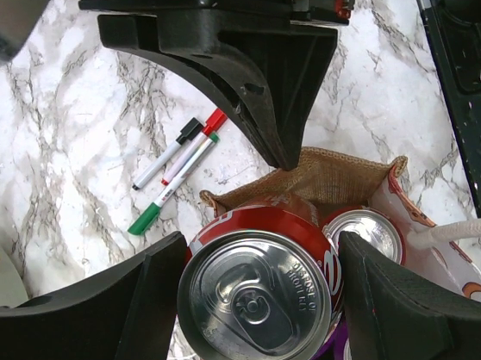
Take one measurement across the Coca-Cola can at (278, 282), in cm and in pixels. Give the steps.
Actual span ≈ 6.2 cm
Edge pixels: (183, 330), (336, 254)
Apparent span = √((336 − 183)² + (330 − 254)²) = 171 px
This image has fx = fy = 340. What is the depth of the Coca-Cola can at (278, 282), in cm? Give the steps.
Depth = focal length × actual span ÷ apparent span = 340 × 6.2 ÷ 171 = 12.3 cm
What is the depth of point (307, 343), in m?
0.12
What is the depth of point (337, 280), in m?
0.12
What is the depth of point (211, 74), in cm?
14.3
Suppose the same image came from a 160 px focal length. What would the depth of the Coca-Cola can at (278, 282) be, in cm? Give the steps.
Depth = focal length × actual span ÷ apparent span = 160 × 6.2 ÷ 171 = 5.8 cm
